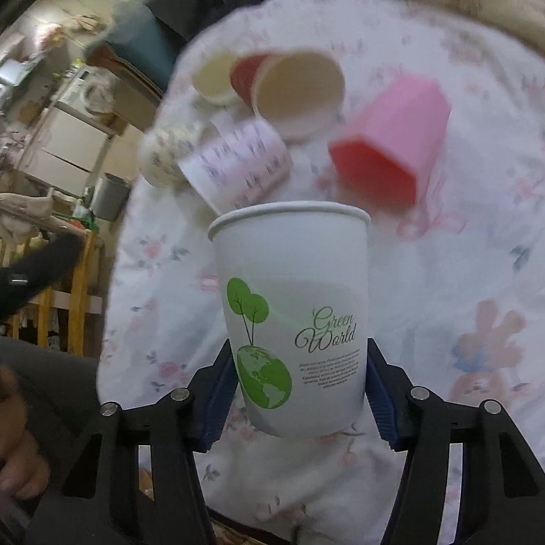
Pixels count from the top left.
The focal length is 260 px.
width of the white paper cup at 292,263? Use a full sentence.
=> The width across the white paper cup at 292,263 works out to 54 mm.
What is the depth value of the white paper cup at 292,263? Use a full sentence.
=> The camera sees the white paper cup at 292,263 at a depth of 81 mm.
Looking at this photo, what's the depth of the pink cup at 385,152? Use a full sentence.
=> The distance from the camera to the pink cup at 385,152 is 121 mm.
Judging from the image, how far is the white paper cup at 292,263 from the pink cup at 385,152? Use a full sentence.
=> The Euclidean distance from the white paper cup at 292,263 to the pink cup at 385,152 measures 89 mm.
